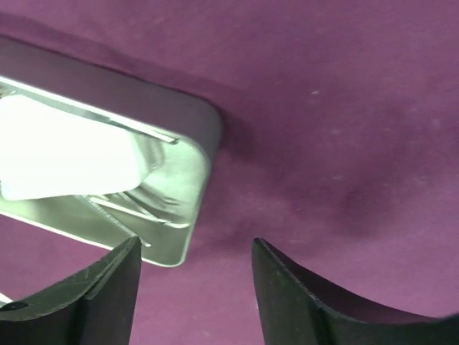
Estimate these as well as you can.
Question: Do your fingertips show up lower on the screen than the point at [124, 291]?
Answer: no

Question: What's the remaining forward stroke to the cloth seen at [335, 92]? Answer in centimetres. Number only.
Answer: 2.7

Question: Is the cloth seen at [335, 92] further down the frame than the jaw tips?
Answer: no

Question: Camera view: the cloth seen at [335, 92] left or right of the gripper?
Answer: right

